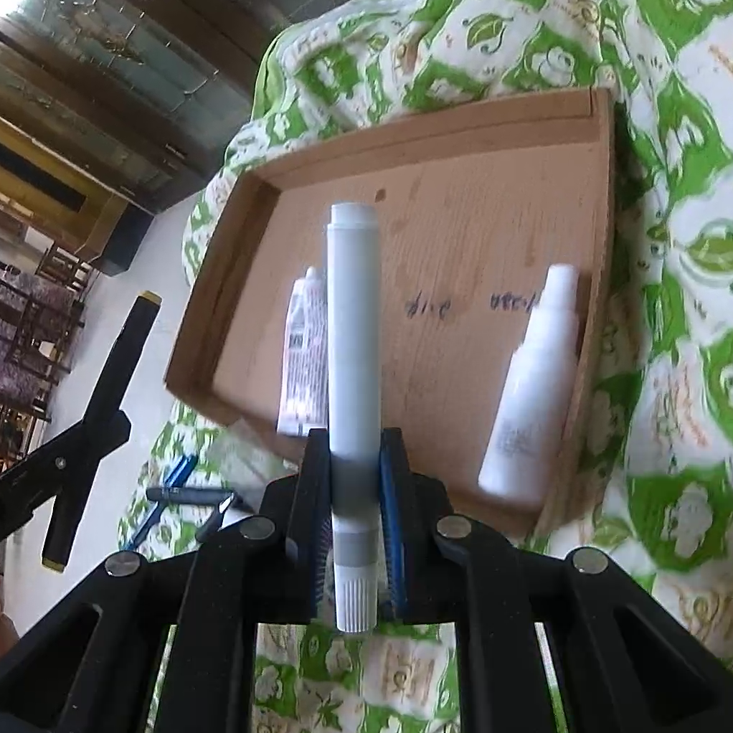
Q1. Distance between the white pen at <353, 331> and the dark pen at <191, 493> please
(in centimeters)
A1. Straight line: 25.4 cm.

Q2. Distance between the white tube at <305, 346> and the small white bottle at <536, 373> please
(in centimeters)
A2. Straight line: 15.1 cm.

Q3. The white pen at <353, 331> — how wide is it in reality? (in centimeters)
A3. 1.3 cm wide.

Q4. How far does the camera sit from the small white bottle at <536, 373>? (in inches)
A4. About 6.4 in from the camera.

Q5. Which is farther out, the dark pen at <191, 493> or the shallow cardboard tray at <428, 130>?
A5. Probably the dark pen.

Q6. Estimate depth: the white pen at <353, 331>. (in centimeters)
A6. About 10.5 cm from the camera.

